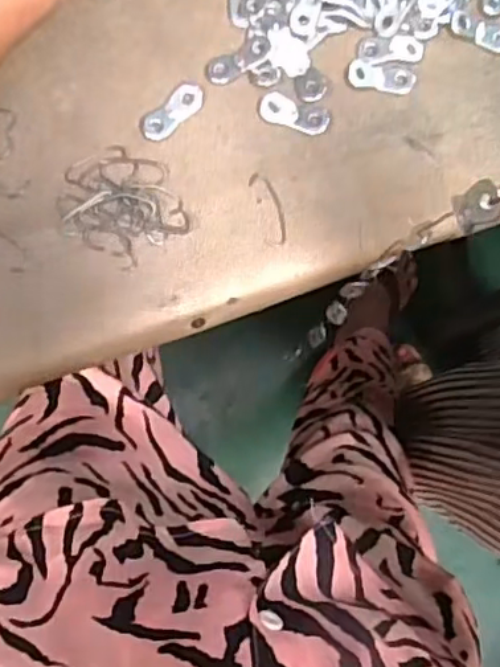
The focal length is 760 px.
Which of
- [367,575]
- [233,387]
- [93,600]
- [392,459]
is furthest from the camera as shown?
[233,387]

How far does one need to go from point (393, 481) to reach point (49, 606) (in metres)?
0.36

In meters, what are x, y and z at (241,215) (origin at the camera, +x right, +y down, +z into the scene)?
(-0.005, -0.063, 0.408)

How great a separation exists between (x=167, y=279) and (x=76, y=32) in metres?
0.14

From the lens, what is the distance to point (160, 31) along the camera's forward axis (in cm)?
41.9

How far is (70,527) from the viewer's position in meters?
0.42

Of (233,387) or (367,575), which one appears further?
(233,387)

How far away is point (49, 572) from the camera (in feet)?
1.31

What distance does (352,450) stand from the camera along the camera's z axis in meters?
0.69

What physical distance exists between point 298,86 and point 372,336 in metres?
0.66

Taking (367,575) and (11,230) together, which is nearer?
(11,230)

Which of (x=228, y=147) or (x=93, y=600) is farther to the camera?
(x=228, y=147)

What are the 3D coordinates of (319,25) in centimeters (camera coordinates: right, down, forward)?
(3.8, -16.7, 42.4)

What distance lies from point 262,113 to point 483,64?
131 millimetres

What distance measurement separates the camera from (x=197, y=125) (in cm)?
41.4

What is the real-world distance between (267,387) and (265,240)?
0.80 metres

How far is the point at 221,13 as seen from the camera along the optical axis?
42.3 centimetres

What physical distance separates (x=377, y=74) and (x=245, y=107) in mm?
76

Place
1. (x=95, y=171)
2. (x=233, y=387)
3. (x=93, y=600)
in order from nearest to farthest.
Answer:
(x=93, y=600) < (x=95, y=171) < (x=233, y=387)

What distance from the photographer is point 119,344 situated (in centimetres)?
39.8

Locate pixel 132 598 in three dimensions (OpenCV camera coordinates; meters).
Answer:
(-0.059, 0.134, 0.372)

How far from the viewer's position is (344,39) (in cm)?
42.7

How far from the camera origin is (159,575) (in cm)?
40.2
